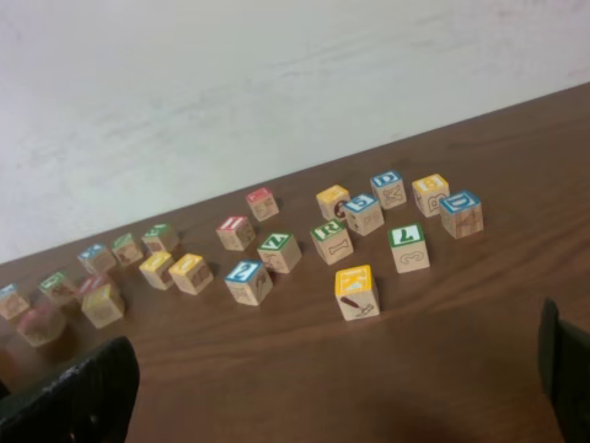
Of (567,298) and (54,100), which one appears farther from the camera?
(54,100)

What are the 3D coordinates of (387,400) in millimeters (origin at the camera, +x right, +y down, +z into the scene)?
(62, 119, 260)

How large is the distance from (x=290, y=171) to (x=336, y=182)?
106 millimetres

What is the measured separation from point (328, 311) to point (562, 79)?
514 mm

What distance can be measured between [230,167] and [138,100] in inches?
6.20

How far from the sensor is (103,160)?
62.5cm

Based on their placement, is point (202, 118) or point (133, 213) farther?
point (133, 213)

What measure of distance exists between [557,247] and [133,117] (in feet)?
1.82

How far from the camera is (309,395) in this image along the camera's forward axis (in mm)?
285

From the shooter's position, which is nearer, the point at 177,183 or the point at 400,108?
the point at 400,108

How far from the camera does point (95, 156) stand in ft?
2.04

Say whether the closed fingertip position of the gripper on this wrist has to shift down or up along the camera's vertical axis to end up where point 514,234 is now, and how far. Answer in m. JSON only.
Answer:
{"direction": "up", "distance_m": 0.023}

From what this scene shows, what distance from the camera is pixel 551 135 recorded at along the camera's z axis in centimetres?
47.0

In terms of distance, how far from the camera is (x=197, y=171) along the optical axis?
24.94 inches

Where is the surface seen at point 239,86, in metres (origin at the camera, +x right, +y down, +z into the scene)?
(-0.077, -0.190, 0.569)

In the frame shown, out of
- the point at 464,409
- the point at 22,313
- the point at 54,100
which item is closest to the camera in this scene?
the point at 464,409

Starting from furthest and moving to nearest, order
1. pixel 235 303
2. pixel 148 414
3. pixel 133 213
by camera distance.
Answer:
pixel 133 213 > pixel 235 303 > pixel 148 414

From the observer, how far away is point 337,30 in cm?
53.1

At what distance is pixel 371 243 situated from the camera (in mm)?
411

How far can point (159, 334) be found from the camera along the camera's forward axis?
405mm

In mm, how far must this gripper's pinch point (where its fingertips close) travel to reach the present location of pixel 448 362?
208

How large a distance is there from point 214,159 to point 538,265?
46.8 cm

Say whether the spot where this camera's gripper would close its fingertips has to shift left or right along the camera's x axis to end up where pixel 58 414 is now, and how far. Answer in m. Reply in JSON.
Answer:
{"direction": "left", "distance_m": 0.048}

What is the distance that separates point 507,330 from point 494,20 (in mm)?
450

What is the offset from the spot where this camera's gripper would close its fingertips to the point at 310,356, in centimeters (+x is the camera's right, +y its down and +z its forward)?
(0.5, 7.2, 22.0)

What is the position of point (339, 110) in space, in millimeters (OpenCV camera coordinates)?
(67, -164, 585)

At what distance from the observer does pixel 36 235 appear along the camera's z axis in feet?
2.27
